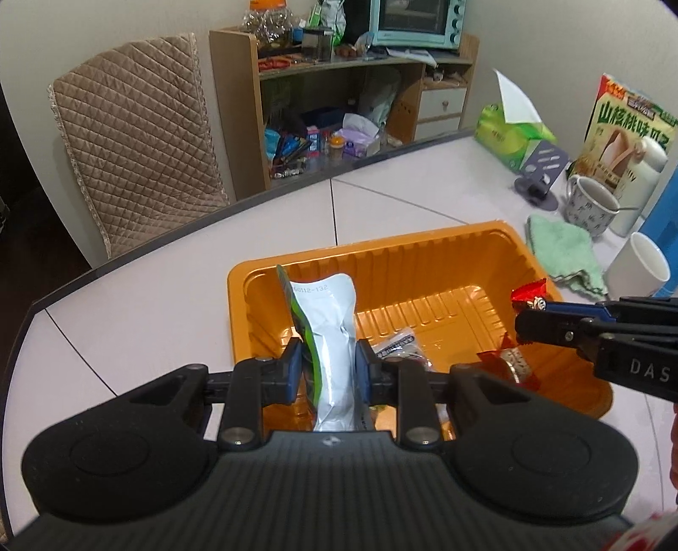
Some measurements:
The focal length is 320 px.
(1) Which of these is closer to the viewer: the quilted chair @ (136, 140) or the red candy @ (528, 295)?
Solution: red candy
(2) Depth estimate for the grey phone stand @ (540, 178), please. Report lengths in meters. Just the number.
Solution: 0.401
(3) The point at (483, 267) — depth (meters)? Just the number.
Solution: 0.306
(4) Next, the distance between the green cloth @ (564, 254) and the green tissue pack @ (504, 132). Report lengths in meters. Just the number.
Solution: 0.275
(5) how far between the red-wrapped round sweet @ (515, 363) and the grey phone stand @ (540, 178)
Report lengths in meters. Just the number.
Solution: 0.329
(6) How far into the scene is the green cloth @ (564, 254), counting from the camera (meters)? Just the number.
Solution: 0.323
(7) Does the orange tray @ (424, 250) lie farther from the camera than the patterned mug @ (589, 206)?
Solution: no
(8) Camera-to-green tissue pack @ (504, 132) range (meters)? Just the number.
Solution: 0.473
